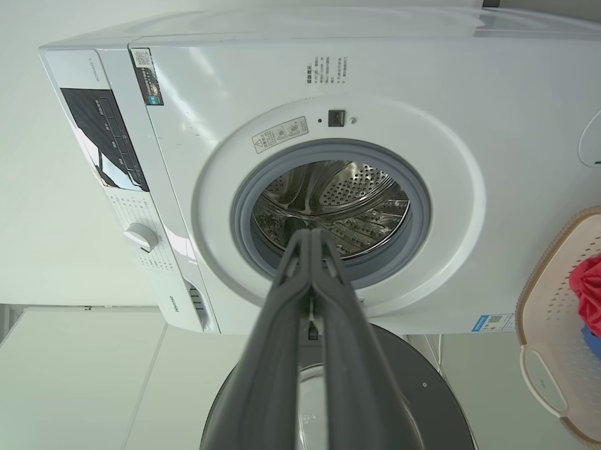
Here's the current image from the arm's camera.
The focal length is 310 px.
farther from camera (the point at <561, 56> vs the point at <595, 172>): The point at <595, 172>.
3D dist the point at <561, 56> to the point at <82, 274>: 1983 mm.
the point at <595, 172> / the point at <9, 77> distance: 1541 mm.
